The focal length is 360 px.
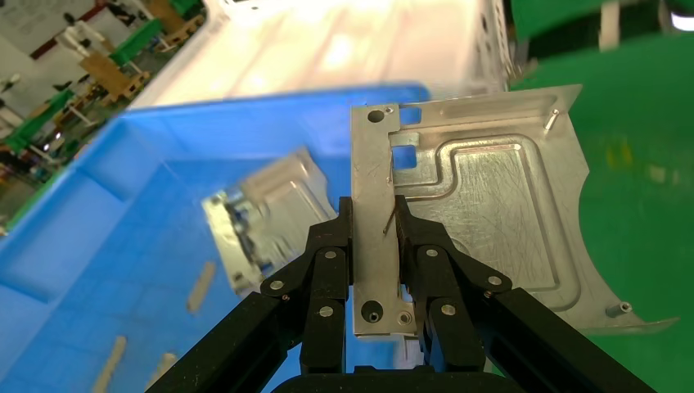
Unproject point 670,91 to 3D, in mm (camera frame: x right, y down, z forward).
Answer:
(483, -164, 528)

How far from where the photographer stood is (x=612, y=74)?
0.59 metres

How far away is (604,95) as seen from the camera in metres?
0.57

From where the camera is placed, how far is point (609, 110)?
21.77 inches

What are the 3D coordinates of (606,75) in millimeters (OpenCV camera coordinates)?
(438, -212, 597)

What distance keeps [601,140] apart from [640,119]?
0.198ft

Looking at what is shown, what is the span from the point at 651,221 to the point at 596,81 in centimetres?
28.5

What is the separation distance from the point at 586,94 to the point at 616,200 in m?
0.22

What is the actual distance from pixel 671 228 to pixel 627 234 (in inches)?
1.74

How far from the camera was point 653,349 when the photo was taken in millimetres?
363

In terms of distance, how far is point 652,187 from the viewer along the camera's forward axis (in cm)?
45.7

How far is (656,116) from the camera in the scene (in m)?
0.51

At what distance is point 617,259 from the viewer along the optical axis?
427mm

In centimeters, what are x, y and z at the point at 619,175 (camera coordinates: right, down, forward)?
(37.4, -3.5, 48.7)

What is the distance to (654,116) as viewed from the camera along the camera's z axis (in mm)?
516

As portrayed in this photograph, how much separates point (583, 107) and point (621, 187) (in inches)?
6.78

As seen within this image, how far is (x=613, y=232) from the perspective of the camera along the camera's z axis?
1.463 feet
